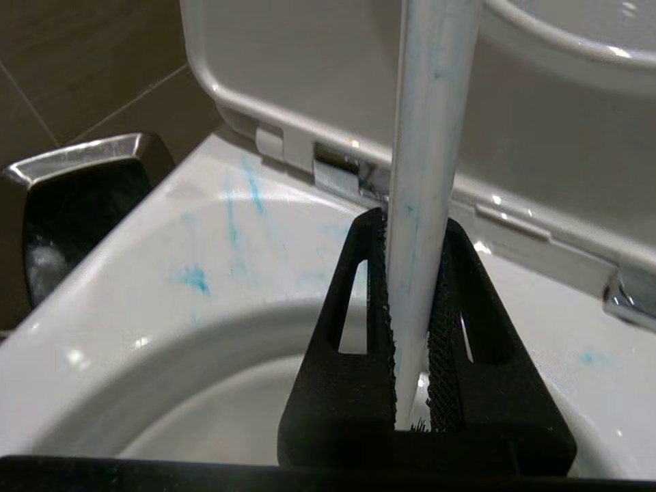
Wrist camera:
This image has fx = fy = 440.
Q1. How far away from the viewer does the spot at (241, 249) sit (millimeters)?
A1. Roughly 253 millimetres from the viewpoint.

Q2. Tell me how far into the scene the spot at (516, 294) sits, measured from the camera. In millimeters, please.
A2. About 227 millimetres.

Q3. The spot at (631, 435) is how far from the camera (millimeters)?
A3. The camera is 184 millimetres from the spot at (631, 435).

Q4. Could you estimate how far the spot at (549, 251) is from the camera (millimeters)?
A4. Close to 217 millimetres.

